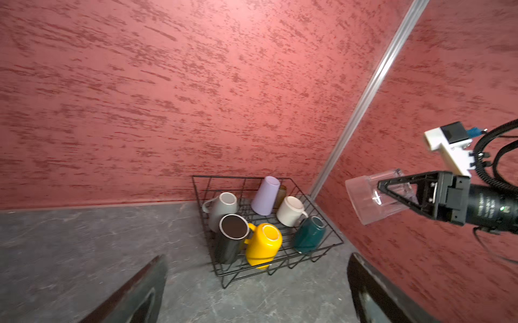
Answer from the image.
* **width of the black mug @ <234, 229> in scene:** 7.1 centimetres
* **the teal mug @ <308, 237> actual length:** 13.1 centimetres
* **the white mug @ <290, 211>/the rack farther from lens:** the rack
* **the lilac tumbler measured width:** 7.5 centimetres
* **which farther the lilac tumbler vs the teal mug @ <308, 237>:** the lilac tumbler
